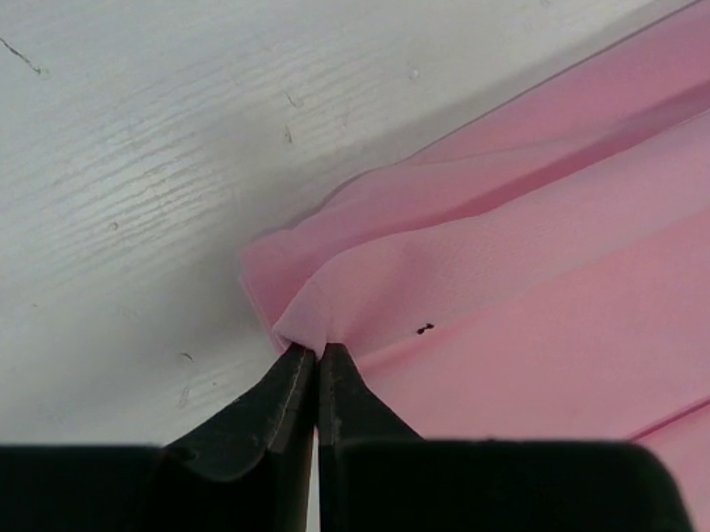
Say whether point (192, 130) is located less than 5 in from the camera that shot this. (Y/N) N
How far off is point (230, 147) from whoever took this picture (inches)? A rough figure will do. Its depth is about 8 in.
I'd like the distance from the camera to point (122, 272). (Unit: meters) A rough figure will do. The depth is 0.19 m.
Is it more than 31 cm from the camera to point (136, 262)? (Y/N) N
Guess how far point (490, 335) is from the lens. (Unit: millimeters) The camera is 226 mm from point (490, 335).
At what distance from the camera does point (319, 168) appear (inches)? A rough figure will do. I'd estimate 8 in.
